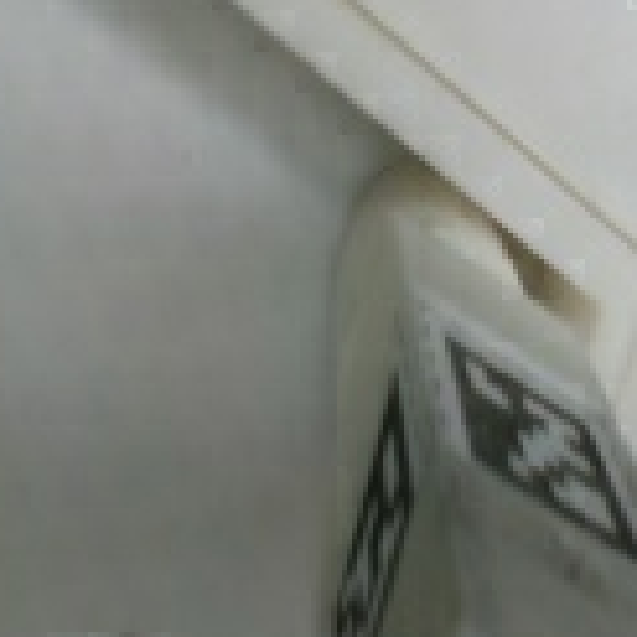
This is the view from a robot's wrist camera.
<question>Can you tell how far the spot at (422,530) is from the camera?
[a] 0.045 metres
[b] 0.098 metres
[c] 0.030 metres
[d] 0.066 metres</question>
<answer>d</answer>
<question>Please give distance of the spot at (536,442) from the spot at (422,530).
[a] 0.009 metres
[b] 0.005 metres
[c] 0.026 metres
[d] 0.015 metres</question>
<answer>c</answer>
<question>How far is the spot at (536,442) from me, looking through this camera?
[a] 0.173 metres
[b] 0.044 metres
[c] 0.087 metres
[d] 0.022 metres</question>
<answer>c</answer>
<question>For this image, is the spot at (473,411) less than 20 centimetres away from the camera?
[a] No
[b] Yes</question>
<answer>b</answer>
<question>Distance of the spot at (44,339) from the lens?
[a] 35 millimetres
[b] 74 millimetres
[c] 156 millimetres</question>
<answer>c</answer>
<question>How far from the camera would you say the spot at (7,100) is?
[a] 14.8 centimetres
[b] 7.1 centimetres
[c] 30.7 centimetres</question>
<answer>a</answer>
